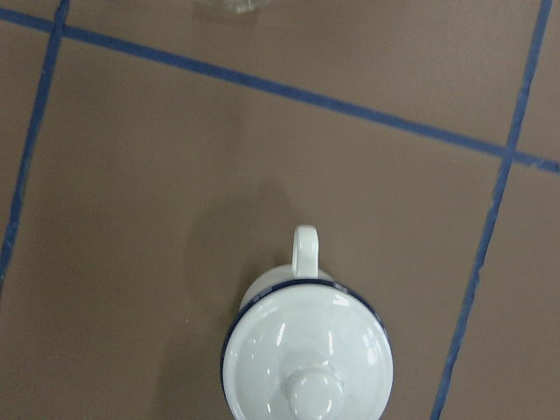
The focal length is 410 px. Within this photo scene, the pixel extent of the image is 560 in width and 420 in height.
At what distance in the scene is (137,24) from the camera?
337 mm

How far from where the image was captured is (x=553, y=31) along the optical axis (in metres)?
0.355

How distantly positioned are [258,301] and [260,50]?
0.214 metres

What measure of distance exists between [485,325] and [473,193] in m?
0.118

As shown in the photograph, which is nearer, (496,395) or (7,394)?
(7,394)

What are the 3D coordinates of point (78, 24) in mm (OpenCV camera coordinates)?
(-167, -155, 335)

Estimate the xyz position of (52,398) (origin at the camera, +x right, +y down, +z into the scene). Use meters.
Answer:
(-0.193, 0.158, 0.344)

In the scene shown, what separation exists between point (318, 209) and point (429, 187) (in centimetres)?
9.8

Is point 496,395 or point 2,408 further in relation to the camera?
point 496,395

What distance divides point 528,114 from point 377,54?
0.144 m

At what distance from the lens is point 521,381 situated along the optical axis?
0.367 metres

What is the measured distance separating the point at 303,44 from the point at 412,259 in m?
0.208

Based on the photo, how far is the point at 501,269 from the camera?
36.2 centimetres

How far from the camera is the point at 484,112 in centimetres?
35.5

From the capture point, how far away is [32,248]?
0.339m

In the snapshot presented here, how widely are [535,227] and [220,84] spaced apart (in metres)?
0.304

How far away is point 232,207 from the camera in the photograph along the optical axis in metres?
0.347

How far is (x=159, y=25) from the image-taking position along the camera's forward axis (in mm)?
338

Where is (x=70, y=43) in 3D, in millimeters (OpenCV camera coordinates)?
(-174, -140, 335)

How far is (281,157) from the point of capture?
348 millimetres
